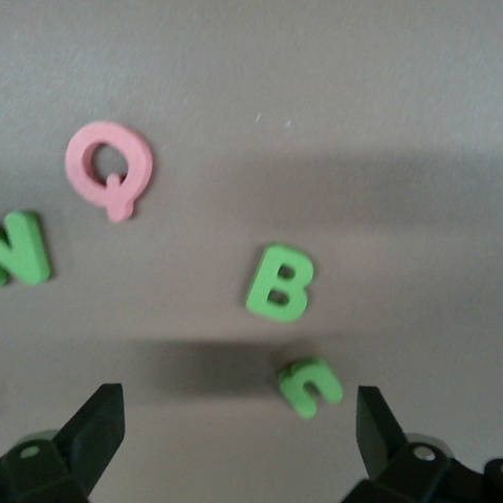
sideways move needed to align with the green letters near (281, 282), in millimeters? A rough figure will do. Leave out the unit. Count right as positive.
+17
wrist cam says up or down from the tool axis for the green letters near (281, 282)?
up
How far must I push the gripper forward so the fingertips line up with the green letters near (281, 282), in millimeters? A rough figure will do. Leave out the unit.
15
